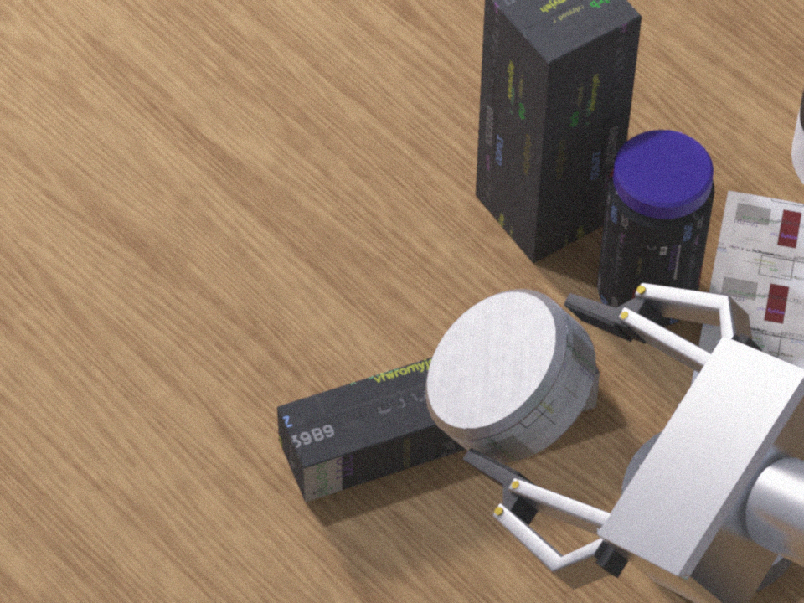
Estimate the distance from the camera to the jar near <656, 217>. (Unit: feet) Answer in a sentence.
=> The depth is 5.2 feet.
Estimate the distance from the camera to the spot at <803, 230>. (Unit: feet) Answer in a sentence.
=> The depth is 5.6 feet.
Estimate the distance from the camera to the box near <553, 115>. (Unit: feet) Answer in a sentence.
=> The depth is 5.2 feet.
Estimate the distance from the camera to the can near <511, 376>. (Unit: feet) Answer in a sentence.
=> The depth is 4.4 feet.
